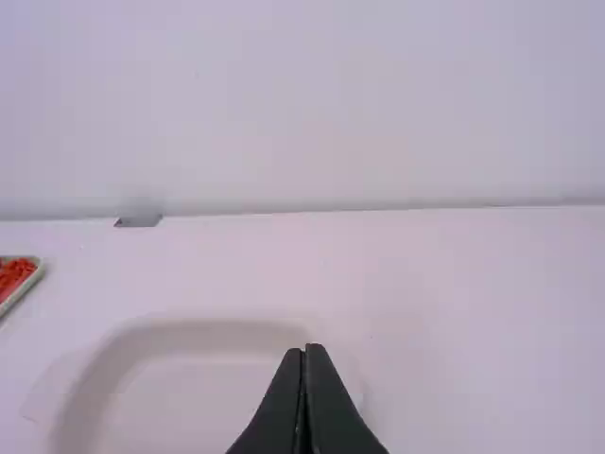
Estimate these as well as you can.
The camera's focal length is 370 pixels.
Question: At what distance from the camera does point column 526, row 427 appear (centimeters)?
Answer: 27.8cm

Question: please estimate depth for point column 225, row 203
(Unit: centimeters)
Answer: 59.2cm

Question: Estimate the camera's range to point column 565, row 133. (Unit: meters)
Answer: 0.553m

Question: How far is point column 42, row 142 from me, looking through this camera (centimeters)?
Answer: 53.7cm

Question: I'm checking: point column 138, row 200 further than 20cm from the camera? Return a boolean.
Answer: true

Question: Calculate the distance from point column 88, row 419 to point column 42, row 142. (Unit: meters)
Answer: 0.438m

